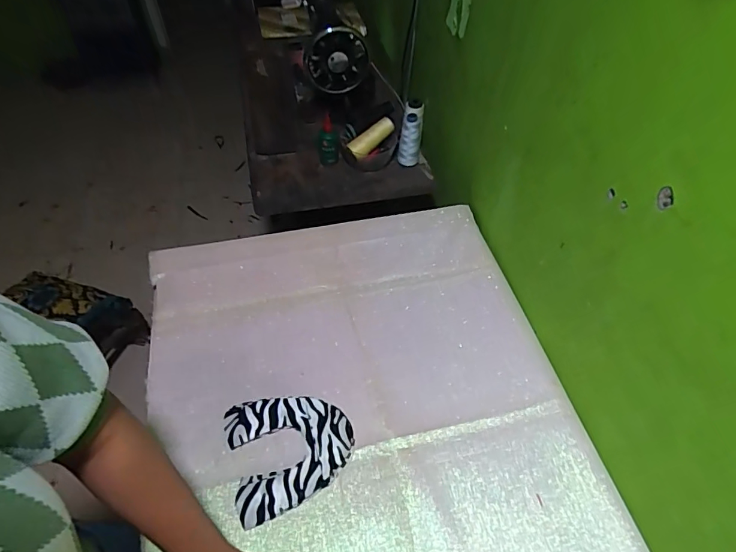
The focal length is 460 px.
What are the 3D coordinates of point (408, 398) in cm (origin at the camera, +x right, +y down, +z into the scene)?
(6.0, 18.1, 67.7)

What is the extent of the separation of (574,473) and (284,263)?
56.0cm

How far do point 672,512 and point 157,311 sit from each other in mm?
763

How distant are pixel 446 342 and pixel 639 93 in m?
0.426

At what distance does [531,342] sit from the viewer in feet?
2.429

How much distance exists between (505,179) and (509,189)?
0.076 feet

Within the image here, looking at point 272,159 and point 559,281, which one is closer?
point 559,281

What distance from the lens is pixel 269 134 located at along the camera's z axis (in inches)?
41.90

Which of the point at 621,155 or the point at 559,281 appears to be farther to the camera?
the point at 559,281

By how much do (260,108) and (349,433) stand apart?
30.35 inches

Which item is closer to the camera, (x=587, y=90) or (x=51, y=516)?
(x=51, y=516)

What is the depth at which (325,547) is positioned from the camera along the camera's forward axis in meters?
0.556

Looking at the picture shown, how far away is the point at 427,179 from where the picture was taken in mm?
1015

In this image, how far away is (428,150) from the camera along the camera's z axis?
106.6 centimetres

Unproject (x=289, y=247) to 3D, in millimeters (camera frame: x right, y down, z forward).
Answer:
(-148, -53, 854)

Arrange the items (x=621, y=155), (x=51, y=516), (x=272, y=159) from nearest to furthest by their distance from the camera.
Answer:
(x=51, y=516) → (x=621, y=155) → (x=272, y=159)

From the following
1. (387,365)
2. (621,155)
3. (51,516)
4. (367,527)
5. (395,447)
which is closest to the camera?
(51,516)

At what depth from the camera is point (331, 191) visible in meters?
0.989

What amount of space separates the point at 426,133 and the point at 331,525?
847 millimetres

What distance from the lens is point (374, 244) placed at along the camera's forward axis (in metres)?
0.870

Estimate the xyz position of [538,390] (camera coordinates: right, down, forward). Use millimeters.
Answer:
(258, 173, 688)

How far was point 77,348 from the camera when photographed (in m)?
0.322

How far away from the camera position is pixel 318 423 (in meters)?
0.637
